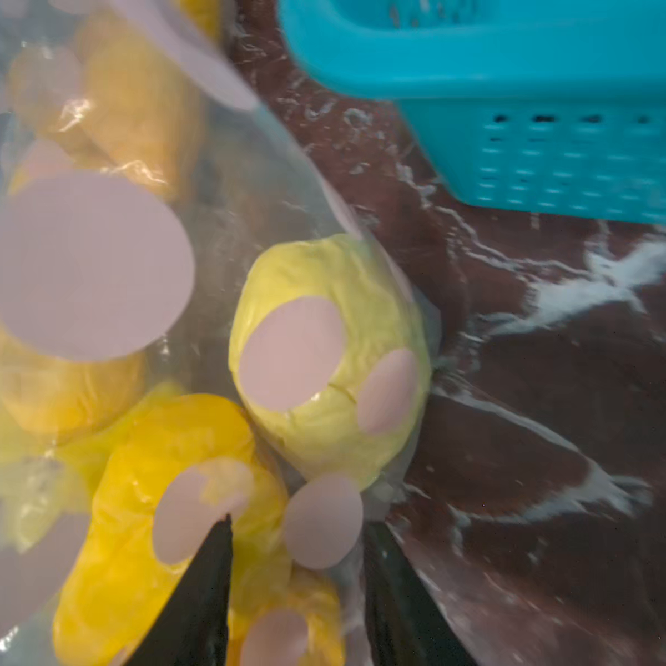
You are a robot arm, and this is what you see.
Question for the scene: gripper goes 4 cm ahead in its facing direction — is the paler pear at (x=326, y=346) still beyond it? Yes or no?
No.
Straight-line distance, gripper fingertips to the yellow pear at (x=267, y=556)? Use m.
0.011
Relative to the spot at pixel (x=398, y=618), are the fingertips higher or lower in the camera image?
Higher.
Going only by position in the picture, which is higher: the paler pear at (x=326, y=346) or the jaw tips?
The paler pear at (x=326, y=346).
